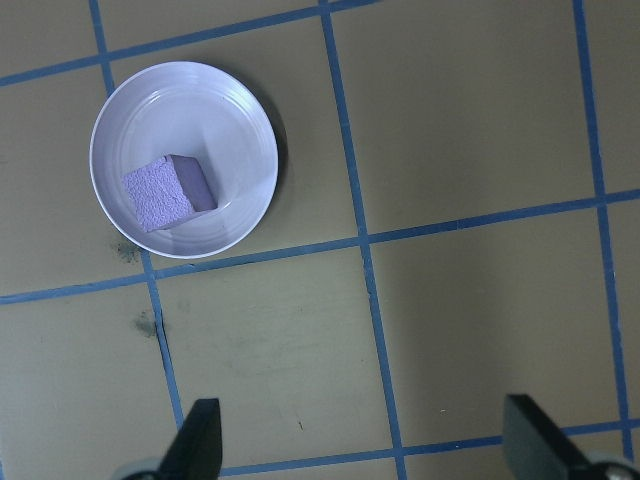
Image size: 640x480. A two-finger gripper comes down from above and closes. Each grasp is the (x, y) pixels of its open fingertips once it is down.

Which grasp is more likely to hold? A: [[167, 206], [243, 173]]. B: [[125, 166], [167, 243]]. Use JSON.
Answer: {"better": "B", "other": "finger_hits_object"}

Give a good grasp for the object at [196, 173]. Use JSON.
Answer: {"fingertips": [[145, 161], [180, 232]]}

